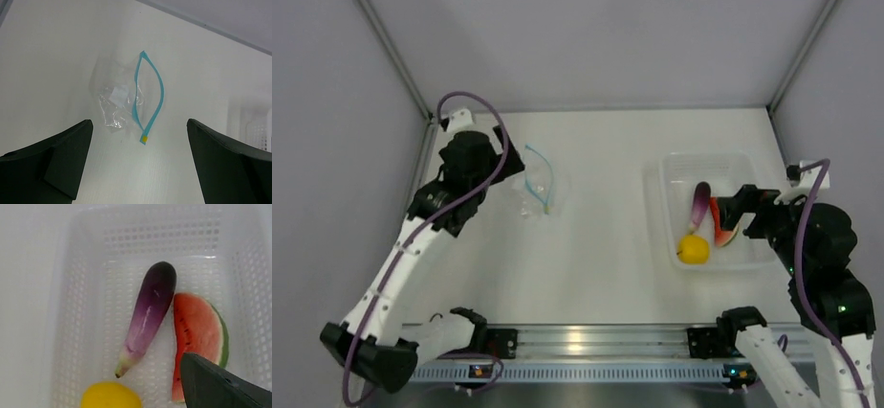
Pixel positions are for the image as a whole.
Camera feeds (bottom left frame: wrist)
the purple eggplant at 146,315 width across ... 0.038 m.
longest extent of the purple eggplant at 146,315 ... 0.152 m.
